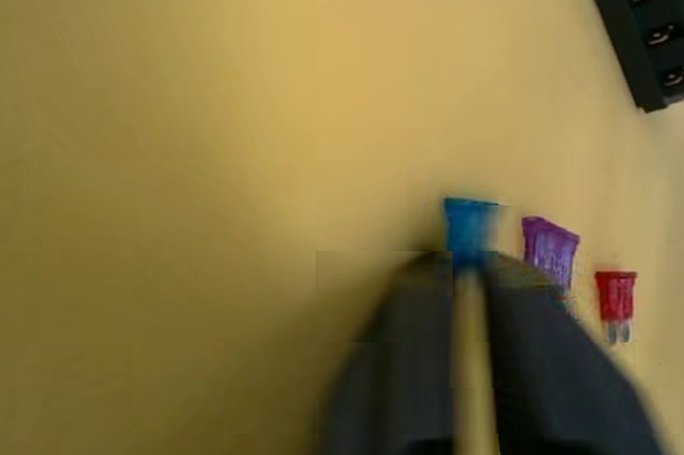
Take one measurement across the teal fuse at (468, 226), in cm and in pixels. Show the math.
Physical size ~ 1.2 cm
Opposite edges: (464, 267), (471, 200)
Apparent size = sqrt((471 - 464)**2 + (267 - 200)**2) = 67 px
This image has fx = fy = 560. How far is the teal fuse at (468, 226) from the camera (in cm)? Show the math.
Depth = focal length * physical size / apparent size = 560 * 1.2 / 67 = 10.0 cm
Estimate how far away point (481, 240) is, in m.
0.10
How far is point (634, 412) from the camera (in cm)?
6.4
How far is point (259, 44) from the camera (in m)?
0.08
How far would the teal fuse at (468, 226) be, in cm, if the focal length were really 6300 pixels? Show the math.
Depth = focal length * physical size / apparent size = 6300 * 1.2 / 67 = 112.8 cm
